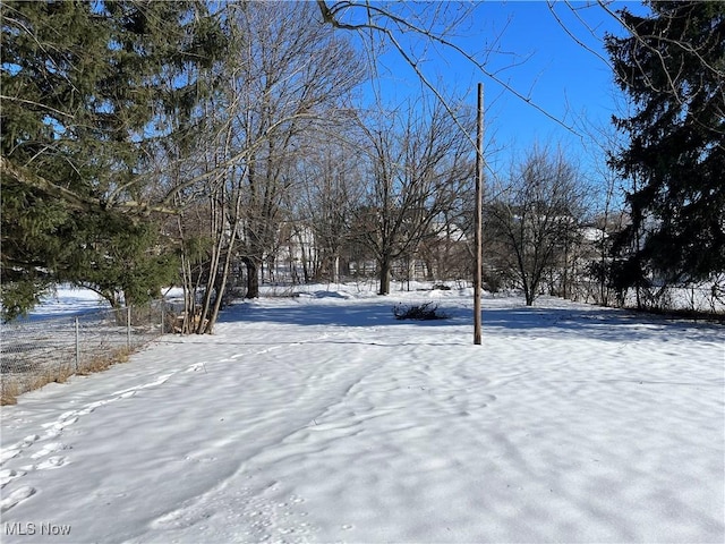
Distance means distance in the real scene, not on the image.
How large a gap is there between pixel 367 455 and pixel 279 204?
20287 millimetres

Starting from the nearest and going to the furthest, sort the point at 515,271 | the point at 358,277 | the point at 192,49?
the point at 192,49
the point at 515,271
the point at 358,277

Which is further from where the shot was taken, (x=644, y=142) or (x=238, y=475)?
(x=644, y=142)

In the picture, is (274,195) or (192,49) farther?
(274,195)

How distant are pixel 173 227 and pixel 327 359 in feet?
25.4

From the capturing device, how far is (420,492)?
3.30 metres

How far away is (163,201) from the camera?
346 inches

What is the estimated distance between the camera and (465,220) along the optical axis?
91.3 ft

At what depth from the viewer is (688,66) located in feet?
37.3

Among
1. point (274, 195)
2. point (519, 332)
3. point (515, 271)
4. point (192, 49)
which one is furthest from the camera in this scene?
point (515, 271)

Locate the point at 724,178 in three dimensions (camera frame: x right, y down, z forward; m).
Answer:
(9.21, -2.38, 12.77)

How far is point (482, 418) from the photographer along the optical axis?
5.04m

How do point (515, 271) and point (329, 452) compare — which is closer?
point (329, 452)

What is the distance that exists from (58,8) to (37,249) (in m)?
3.43

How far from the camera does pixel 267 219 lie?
20266 mm

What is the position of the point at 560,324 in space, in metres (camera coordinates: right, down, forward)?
(5.65, 1.50, 14.34)

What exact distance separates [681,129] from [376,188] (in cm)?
1661

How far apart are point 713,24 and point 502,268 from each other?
1647 cm

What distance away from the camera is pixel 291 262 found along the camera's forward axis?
116ft

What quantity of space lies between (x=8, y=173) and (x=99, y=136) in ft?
8.33

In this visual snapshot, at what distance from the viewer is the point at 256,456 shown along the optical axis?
13.1 feet

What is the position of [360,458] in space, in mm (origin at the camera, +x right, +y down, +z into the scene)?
(-13, 1452, 3912)

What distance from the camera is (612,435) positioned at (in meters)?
4.46
